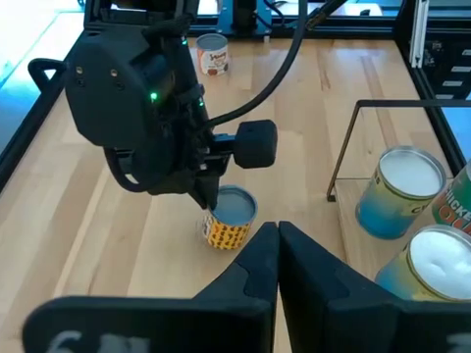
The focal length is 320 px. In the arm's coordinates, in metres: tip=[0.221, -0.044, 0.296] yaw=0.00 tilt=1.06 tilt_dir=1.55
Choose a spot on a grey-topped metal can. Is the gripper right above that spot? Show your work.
Grey-topped metal can: pixel (406, 182)
Spot straight below the gripper: below the picture
Offset right in the picture ≈ 0.161 m
Offset up in the picture ≈ 0.152 m
Picture right, in the arm's axes = (cos(yaw), sin(yaw)) = (cos(0.00), sin(0.00)) = (1.000, 0.000)
Picture up, in the arm's axes = (-sin(yaw), cos(yaw)) = (0.000, 1.000)
Move = offset right * picture right + offset up * picture up = 0.161 * (1.000, 0.000) + 0.152 * (0.000, 1.000) = (0.161, 0.152) m
Goal = tip + move = (0.221, -0.044) + (0.161, 0.152) = (0.382, 0.108) m
Distance to move = sqrt(0.161^2 + 0.152^2) = 0.221 m
Lined up (within 0.02 m)? 0.221 >= 0.02, so no
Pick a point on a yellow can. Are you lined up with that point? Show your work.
Yellow can: pixel (228, 221)
Spot straight below the gripper: below the picture
Offset right in the picture ≈ -0.023 m
Offset up in the picture ≈ 0.165 m
Picture right, in the arm's axes = (cos(yaw), sin(yaw)) = (cos(0.00), sin(0.00)) = (1.000, 0.000)
Picture up, in the arm's axes = (-sin(yaw), cos(yaw)) = (0.000, 1.000)
Move = offset right * picture right + offset up * picture up = -0.023 * (1.000, 0.000) + 0.165 * (0.000, 1.000) = (-0.023, 0.165) m
Goal = tip + move = (0.221, -0.044) + (-0.023, 0.165) = (0.198, 0.121) m
Distance to move = sqrt((-0.023)^2 + 0.165^2) = 0.167 m
Lined up (within 0.02 m)? 0.167 >= 0.02, so no
